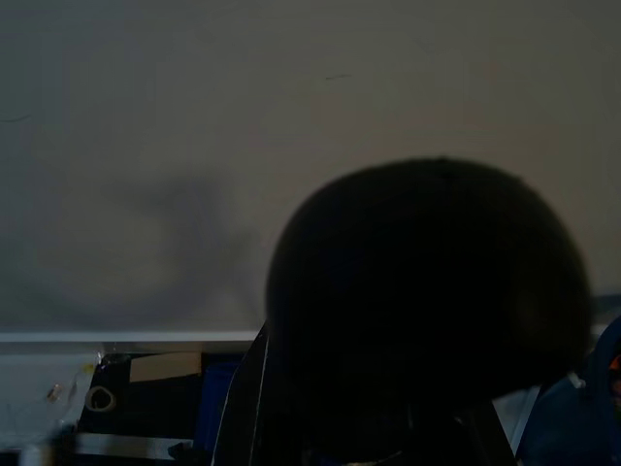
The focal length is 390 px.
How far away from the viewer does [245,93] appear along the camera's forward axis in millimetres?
243

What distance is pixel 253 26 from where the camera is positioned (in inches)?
8.23

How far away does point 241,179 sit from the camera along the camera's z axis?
0.309 meters

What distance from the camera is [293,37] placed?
0.701 ft

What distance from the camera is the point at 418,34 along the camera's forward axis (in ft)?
0.694

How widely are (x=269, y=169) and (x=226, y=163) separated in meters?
0.032

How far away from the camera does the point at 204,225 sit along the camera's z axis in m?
0.365

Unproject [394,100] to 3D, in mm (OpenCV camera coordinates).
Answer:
(54, -81, 246)

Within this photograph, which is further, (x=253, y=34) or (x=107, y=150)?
(x=107, y=150)

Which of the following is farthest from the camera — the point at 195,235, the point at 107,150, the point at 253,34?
the point at 195,235

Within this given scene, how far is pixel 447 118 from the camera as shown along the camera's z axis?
25.8cm

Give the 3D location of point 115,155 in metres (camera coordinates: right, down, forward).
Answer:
(-0.142, -0.054, 0.287)

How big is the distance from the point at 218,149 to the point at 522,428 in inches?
22.22

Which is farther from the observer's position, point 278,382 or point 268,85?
point 268,85

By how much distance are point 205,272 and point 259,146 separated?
0.209 m

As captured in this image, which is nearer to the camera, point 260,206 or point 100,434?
point 260,206

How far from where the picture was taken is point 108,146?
0.917ft

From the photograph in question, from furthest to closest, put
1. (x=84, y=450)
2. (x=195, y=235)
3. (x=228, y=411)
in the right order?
1. (x=84, y=450)
2. (x=195, y=235)
3. (x=228, y=411)

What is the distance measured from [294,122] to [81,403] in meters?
0.614

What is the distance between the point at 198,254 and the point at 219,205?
0.307 ft

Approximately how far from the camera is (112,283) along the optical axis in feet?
1.516

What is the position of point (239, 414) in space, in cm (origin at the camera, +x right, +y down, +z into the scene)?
(-1.2, 3.2, 6.8)

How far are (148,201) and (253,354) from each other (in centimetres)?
28.2
